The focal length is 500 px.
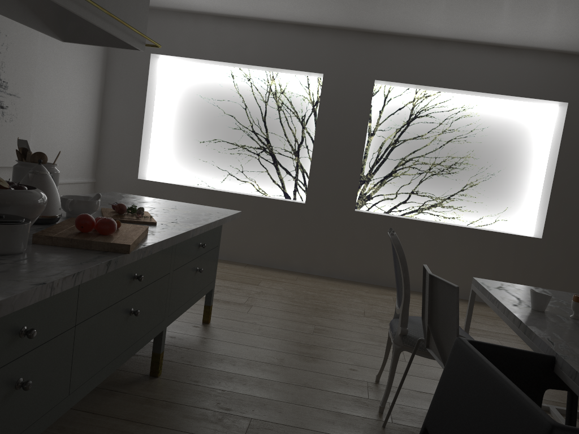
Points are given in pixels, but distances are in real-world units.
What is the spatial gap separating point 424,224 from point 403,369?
2217mm

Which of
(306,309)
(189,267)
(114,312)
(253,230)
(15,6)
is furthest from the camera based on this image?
(253,230)

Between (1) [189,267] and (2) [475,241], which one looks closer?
(1) [189,267]

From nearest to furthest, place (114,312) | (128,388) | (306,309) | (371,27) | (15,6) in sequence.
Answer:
(114,312) → (15,6) → (128,388) → (306,309) → (371,27)

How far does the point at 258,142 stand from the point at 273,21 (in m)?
1.22

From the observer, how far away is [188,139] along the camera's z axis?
545 cm

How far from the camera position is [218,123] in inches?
212

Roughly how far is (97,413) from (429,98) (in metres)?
4.29

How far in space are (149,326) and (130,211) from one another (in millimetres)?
571

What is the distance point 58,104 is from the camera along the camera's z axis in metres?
4.37

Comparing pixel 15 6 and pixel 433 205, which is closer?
pixel 15 6

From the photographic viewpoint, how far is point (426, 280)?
2.03 meters

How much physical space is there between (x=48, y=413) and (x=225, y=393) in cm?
97

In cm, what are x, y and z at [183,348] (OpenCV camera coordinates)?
(-57, 71, 272)

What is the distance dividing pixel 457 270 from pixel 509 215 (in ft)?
2.86

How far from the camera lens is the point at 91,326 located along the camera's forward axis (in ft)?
5.28

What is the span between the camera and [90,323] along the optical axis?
1.60m

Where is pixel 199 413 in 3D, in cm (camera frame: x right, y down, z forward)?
(-37, 81, 207)

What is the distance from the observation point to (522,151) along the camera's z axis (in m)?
5.03

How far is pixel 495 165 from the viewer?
16.6 feet

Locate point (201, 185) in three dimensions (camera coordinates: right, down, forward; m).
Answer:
(-0.96, -0.35, 5.48)

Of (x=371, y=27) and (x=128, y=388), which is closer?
(x=128, y=388)

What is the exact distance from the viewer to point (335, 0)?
3.96m
